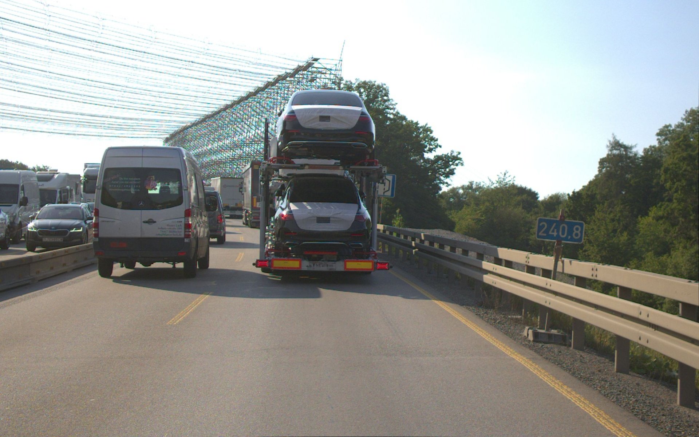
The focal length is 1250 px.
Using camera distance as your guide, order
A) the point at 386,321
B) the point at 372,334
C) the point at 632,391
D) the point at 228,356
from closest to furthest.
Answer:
the point at 632,391
the point at 228,356
the point at 372,334
the point at 386,321

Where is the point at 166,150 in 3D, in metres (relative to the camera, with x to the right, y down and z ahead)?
(-3.48, -1.22, 24.00)

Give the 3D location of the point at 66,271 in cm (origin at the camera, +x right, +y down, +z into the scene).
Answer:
(-565, 115, 2509)

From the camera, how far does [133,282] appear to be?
77.3 feet

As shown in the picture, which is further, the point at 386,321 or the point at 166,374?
the point at 386,321

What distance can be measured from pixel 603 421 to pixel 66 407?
12.5 ft

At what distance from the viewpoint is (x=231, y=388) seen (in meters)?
10.2

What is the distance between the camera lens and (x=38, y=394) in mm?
9723

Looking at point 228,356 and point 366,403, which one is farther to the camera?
point 228,356

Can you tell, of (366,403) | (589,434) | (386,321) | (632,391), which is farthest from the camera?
(386,321)

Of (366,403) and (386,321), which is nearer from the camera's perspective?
(366,403)

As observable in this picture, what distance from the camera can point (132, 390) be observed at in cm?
996

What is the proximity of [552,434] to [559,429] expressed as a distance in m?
0.20

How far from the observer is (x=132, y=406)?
30.2 feet

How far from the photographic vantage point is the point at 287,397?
9.64 meters

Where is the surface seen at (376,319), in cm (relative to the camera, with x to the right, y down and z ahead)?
(39, 139, 1646)

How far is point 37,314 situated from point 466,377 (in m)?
7.68

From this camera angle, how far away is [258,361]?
1208 cm

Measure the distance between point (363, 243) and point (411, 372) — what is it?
12.1 metres

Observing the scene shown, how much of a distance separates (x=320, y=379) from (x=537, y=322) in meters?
6.13

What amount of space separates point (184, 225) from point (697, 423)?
15984 mm

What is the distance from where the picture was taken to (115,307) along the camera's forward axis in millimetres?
17858

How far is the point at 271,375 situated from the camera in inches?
430
